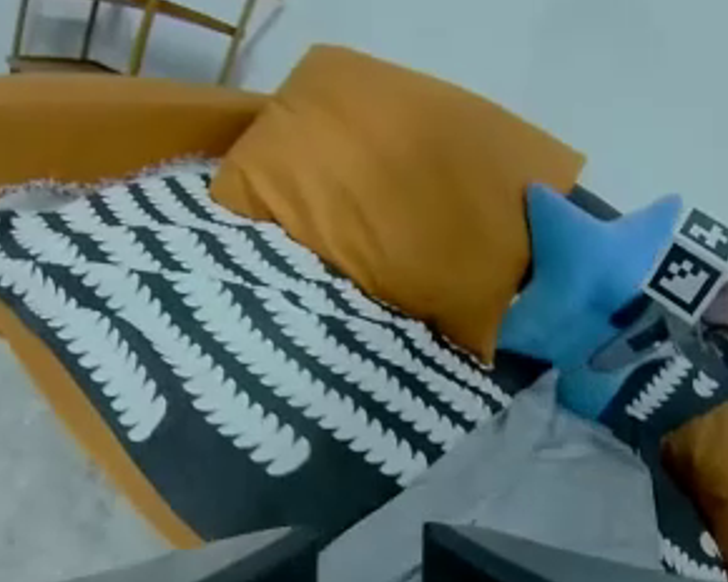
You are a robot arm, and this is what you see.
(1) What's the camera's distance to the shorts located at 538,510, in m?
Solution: 0.320
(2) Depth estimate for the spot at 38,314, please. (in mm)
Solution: 312
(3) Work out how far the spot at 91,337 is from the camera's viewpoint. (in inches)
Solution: 12.3
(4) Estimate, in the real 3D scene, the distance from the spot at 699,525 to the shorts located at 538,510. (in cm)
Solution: 35.1
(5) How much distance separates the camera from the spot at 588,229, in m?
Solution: 0.513
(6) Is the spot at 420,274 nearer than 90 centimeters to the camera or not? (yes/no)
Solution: Yes
